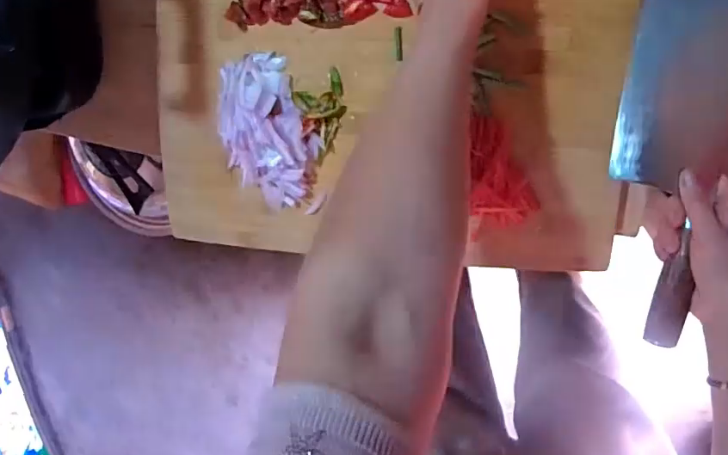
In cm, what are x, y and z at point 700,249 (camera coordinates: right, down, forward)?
(23.0, 2.1, 31.4)

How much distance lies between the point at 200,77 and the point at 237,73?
0.164ft

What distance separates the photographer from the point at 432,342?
253 millimetres

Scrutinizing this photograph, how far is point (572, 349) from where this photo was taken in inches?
23.90

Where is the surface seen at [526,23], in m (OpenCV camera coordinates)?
(0.125, -0.163, 0.386)

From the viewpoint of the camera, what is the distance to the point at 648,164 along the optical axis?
341 mm

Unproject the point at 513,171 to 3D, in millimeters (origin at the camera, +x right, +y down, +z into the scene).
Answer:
(124, -46, 427)

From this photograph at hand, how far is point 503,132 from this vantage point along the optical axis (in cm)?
41.6

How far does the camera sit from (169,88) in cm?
48.6

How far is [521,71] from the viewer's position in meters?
0.401

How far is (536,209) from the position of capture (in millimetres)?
437

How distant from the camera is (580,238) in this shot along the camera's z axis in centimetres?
43.9

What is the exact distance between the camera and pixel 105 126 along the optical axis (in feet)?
1.824
